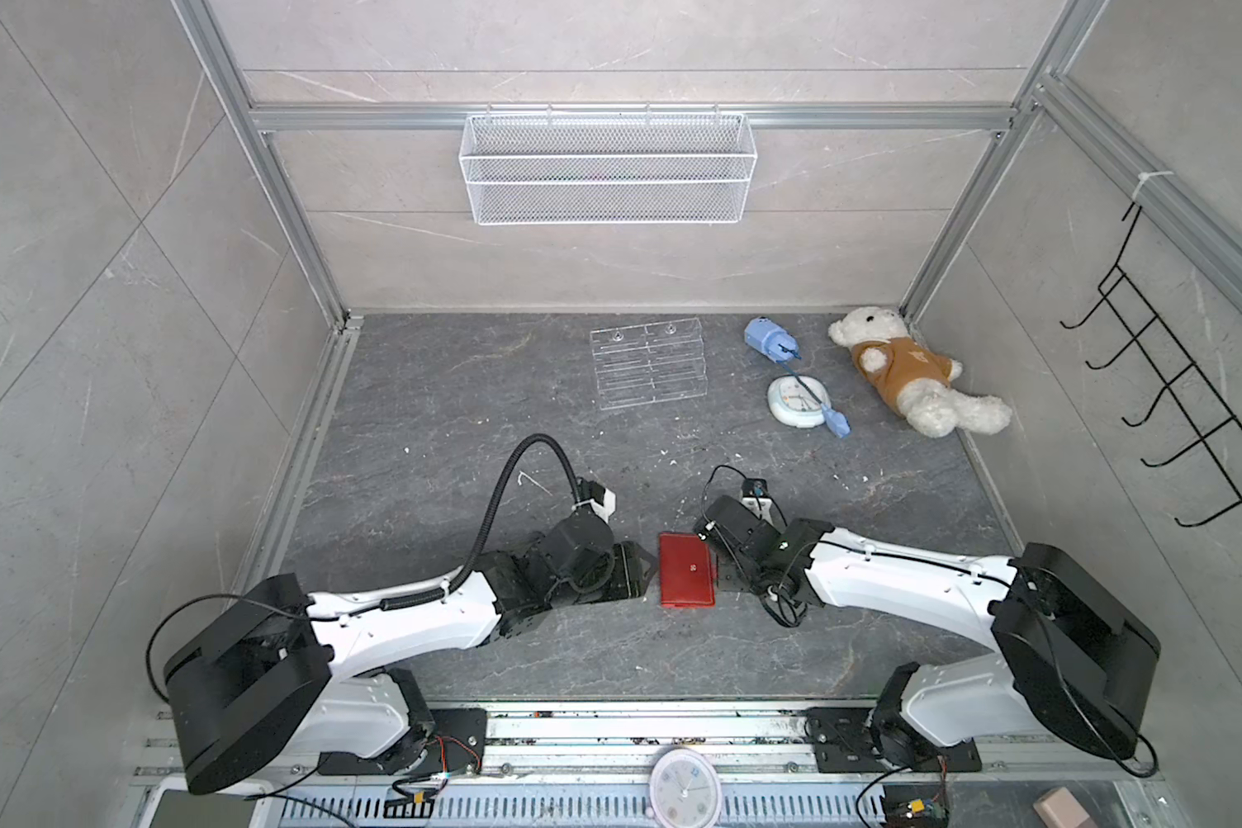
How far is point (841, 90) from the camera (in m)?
0.923
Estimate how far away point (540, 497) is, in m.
0.971
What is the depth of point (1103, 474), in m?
0.809
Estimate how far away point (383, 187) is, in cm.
104.9
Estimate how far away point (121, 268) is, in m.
0.709
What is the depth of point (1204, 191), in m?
0.676
